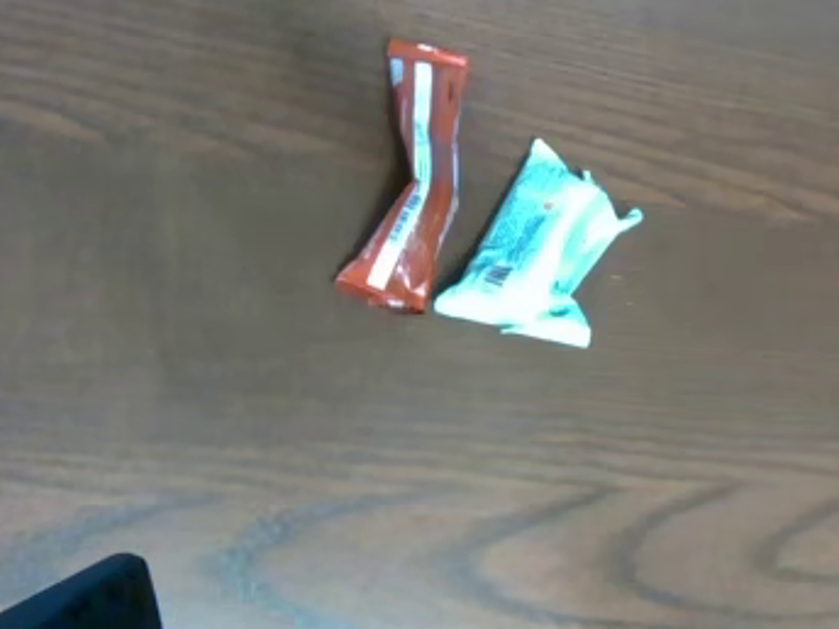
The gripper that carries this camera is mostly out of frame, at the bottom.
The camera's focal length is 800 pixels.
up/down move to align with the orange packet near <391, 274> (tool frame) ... 3.8 in down
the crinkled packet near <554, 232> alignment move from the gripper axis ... 0.4 in right / 3.2 in down
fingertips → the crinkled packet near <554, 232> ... 14.2 in
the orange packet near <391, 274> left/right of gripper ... Left
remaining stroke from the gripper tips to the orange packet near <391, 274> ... 12.9 in
